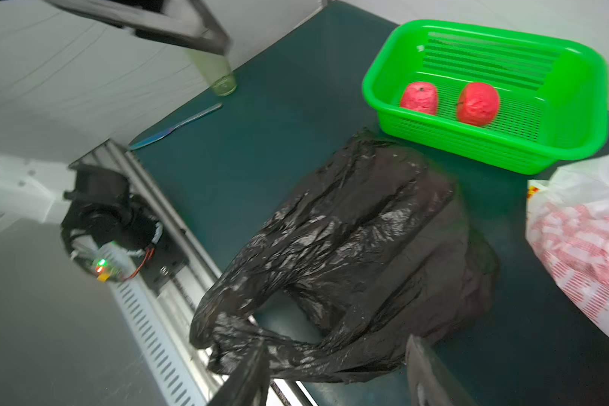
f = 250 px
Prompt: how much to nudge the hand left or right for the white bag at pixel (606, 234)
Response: 0.338 meters right to line up with the white bag at pixel (606, 234).

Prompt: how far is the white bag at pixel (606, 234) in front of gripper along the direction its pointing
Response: Around 0.208 meters to go.

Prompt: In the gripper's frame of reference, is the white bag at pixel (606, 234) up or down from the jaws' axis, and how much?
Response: The up/down offset of the white bag at pixel (606, 234) from the tool axis, in the gripper's own frame, is 0.075 meters down.

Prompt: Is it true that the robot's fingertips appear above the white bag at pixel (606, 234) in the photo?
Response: No.

